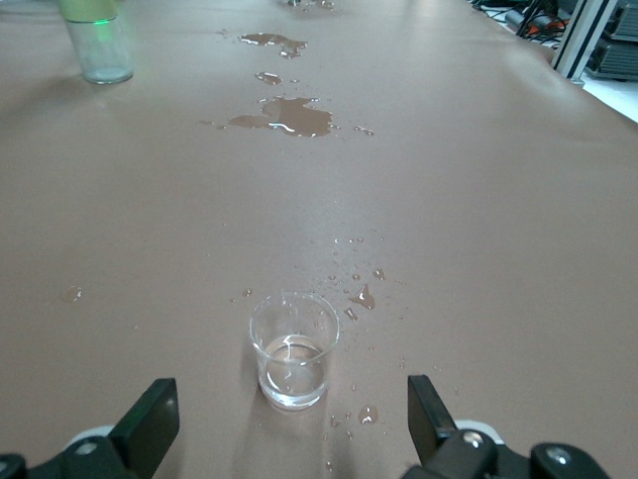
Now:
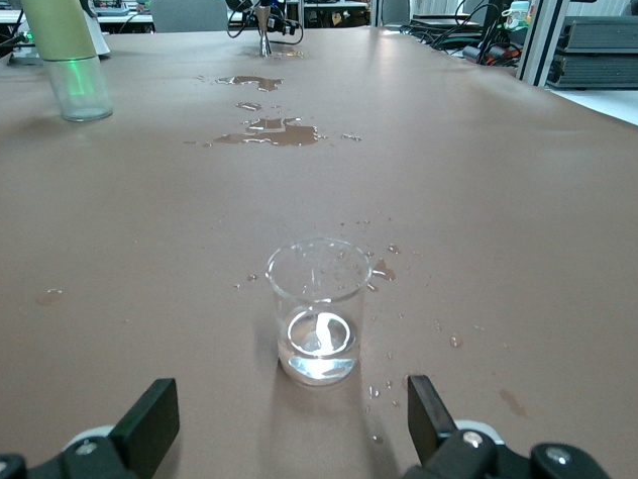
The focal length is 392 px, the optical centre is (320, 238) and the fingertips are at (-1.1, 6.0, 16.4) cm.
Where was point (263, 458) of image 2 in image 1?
[236, 471]
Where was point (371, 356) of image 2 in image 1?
[338, 386]
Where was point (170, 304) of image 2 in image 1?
[172, 313]
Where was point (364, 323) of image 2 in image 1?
[337, 354]
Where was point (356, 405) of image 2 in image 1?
[317, 432]
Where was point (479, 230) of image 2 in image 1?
[465, 261]
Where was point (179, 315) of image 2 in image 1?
[179, 325]
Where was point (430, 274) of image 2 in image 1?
[407, 306]
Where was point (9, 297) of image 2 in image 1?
[36, 291]
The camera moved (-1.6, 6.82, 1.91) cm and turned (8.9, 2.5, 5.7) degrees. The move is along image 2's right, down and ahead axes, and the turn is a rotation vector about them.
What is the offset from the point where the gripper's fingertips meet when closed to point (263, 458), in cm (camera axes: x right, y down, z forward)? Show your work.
Same point in image 1: (236, 471)
Lens distortion: small
Without the rotation = (236, 471) rotated by (-8.9, -2.5, -5.7) degrees = (237, 575)
Shift in y = 575 - 458 = 117 px
Pixels from centre = 575 - 238 = 337 px
Depth = (focal length * move down - pixels from centre * move ahead) / shift = (392 * 6.82 - 337 * 1.91) / 117 = (2673.44 - 643.67) / 117 = 2029.77 / 117 = 17.3 cm
Right of the camera = (x - centre x) * depth / focal length = (263 - 320) * 17.3 / 392 = -2.5 cm
Down from the camera = (y - centre y) * depth / focal length = (458 - 238) * 17.3 / 392 = 9.7 cm
Offset = (right, down, depth) - fingertips = (-2.5, 9.7, 17.3) - (-1.1, 6.0, 16.4) = (-1.4, 3.7, 0.9) cm
Between the fingers? no
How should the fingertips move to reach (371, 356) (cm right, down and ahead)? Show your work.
Same point in image 1: (338, 386)
Lens distortion: small
Without the rotation = (338, 386) rotated by (-8.9, -2.5, -5.7) degrees = (340, 458)
Shift in y = 458 - 356 = 102 px
Pixels from centre = 458 - 238 = 220 px
Depth = (focal length * move down - pixels from centre * move ahead) / shift = (392 * 6.82 - 220 * 1.91) / 102 = (2673.44 - 420.2) / 102 = 2253.24 / 102 = 22.1 cm
Right of the camera = (x - centre x) * depth / focal length = (371 - 320) * 22.1 / 392 = 2.9 cm
Down from the camera = (y - centre y) * depth / focal length = (356 - 238) * 22.1 / 392 = 6.7 cm
Offset = (right, down, depth) - fingertips = (2.9, 6.7, 22.1) - (-1.1, 6.0, 16.4) = (4.0, 0.7, 5.7) cm
Between the fingers? no
